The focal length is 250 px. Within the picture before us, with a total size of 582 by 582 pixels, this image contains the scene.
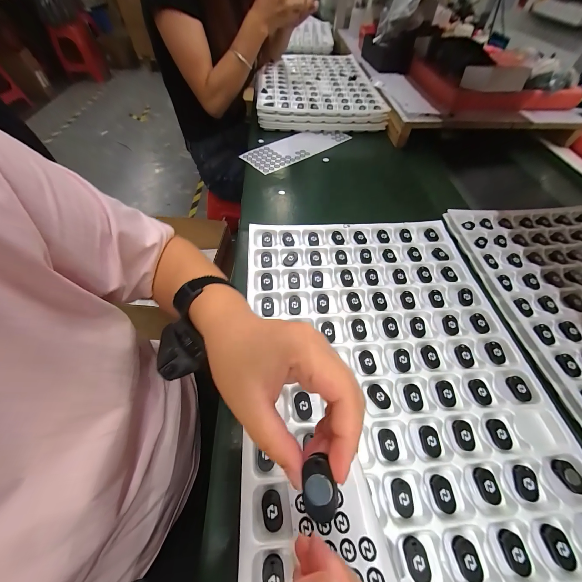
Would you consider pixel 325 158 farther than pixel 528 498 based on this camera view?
Yes

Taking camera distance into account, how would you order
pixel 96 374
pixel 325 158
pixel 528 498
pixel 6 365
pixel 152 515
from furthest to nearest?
1. pixel 325 158
2. pixel 152 515
3. pixel 528 498
4. pixel 96 374
5. pixel 6 365

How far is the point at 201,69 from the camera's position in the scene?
1.996ft

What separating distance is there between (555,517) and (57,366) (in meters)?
0.446

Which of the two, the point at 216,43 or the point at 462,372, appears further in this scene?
the point at 216,43

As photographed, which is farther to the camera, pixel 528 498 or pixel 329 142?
pixel 329 142

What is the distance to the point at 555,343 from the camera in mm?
330

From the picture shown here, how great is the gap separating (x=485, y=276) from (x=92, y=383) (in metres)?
0.525

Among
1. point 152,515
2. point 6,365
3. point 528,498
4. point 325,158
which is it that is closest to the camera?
point 6,365

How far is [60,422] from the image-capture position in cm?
18.3

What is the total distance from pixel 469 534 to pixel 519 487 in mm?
72

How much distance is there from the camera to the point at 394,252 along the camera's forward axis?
417 mm

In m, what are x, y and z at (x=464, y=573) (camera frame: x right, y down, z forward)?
(0.149, 0.243, 0.211)

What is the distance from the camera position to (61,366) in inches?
7.06

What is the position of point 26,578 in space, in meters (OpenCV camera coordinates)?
(-0.171, 0.186, 0.159)

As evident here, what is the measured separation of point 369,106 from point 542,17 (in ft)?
6.940

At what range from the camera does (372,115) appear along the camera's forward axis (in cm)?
64.3

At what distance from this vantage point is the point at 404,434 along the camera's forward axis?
266mm

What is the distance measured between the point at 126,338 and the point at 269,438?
0.187 meters

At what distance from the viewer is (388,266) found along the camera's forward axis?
1.308ft

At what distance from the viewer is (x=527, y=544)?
0.222m

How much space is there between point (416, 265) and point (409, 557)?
0.347 meters

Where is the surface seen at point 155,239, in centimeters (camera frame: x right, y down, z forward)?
(-14.9, -5.6, 27.0)
